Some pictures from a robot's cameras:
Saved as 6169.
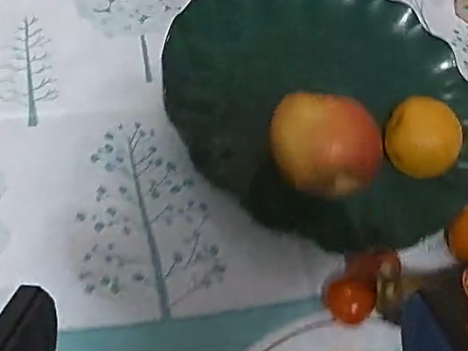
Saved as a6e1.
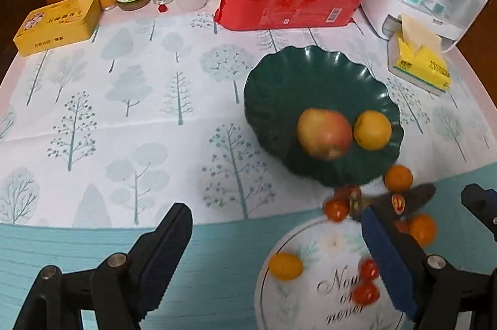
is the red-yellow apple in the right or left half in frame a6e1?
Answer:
right
